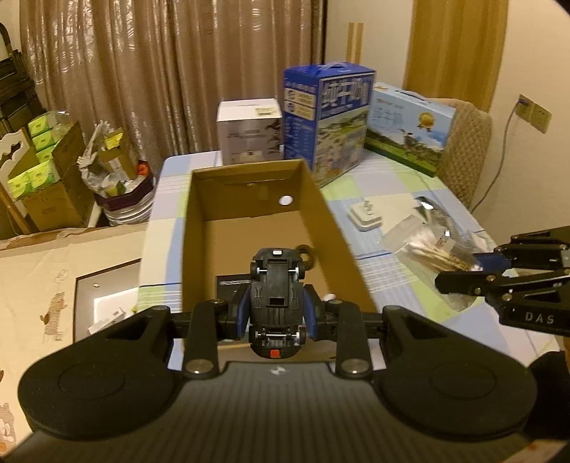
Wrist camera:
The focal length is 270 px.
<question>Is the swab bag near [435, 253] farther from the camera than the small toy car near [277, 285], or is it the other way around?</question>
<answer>The swab bag.</answer>
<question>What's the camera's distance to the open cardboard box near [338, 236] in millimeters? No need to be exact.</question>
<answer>~363 millimeters.</answer>
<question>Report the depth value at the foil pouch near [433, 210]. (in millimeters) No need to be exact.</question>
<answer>~525 millimeters.</answer>
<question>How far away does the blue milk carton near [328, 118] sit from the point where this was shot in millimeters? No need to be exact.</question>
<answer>~508 millimeters.</answer>
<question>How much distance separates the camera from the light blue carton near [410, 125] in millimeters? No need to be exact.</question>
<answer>~654 millimeters.</answer>
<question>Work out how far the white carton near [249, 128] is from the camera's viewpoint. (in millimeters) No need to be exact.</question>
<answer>~527 millimeters.</answer>
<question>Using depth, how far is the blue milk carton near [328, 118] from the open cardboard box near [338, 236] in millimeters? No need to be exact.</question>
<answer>~277 millimeters.</answer>
